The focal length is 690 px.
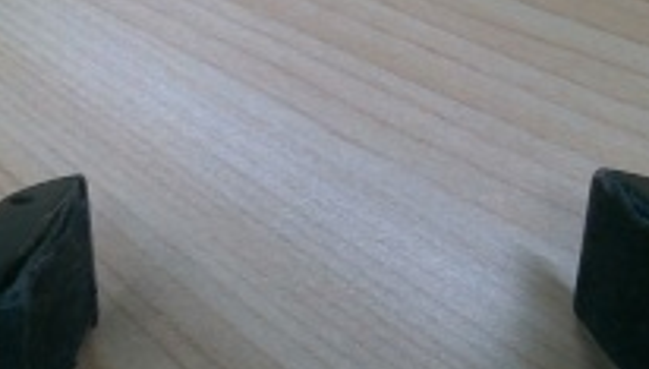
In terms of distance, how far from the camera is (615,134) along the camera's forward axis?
12.7 cm

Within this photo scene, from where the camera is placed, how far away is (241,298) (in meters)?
0.115

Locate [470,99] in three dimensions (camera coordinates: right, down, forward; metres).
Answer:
(0.027, -0.016, 0.130)

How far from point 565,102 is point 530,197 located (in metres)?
0.020

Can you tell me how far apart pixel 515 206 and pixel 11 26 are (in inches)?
4.10

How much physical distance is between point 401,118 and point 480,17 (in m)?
0.029

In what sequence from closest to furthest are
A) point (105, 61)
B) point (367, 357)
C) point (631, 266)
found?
1. point (631, 266)
2. point (367, 357)
3. point (105, 61)

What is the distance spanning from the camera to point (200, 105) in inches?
5.09

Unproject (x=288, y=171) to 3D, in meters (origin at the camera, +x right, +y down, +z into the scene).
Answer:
(-0.007, -0.002, 0.124)

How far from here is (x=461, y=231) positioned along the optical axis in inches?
4.72

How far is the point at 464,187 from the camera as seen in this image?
0.123m

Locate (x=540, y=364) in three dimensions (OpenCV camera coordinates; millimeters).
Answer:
(34, 29, 112)

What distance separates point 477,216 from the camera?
0.397ft

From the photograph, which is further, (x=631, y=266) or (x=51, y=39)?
(x=51, y=39)

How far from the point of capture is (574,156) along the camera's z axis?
0.414 ft

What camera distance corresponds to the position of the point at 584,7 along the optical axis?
5.39 inches

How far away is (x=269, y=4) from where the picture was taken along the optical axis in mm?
139

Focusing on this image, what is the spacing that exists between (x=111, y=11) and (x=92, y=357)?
2.73 inches

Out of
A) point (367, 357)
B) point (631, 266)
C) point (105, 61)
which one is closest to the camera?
point (631, 266)

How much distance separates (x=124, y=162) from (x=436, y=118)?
0.058 metres

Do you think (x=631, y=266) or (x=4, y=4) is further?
(x=4, y=4)

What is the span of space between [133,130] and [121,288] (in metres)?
0.030

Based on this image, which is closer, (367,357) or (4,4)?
(367,357)
